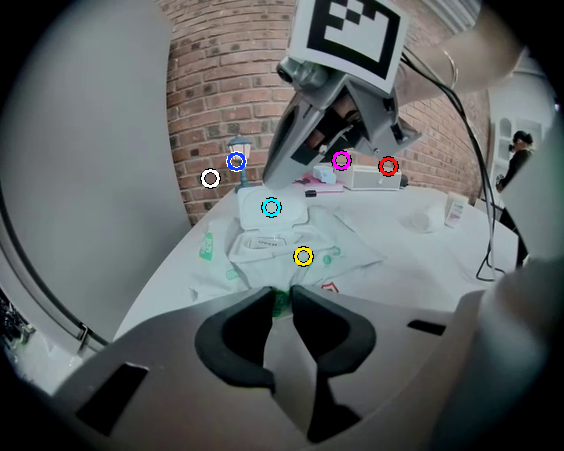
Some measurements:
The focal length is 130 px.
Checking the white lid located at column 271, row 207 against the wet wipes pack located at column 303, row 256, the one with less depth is the wet wipes pack.
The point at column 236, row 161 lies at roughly thirty-nine centimetres from the camera.
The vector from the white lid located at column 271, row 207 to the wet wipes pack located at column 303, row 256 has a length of seven centimetres.
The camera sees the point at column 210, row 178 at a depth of forty-nine centimetres.
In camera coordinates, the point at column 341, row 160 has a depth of fifty-one centimetres.
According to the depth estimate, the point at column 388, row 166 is fifty-three centimetres from the camera.
